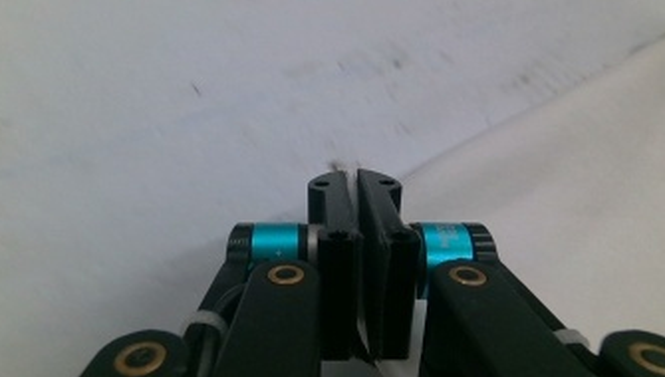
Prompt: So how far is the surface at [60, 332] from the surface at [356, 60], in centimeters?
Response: 15.5 centimeters

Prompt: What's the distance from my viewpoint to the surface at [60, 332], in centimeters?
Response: 9.7 centimeters

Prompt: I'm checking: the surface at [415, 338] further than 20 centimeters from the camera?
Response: no

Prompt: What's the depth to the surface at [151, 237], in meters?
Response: 0.118 meters

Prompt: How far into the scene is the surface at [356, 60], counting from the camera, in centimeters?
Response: 19.7 centimeters

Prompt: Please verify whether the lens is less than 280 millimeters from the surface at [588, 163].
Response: yes

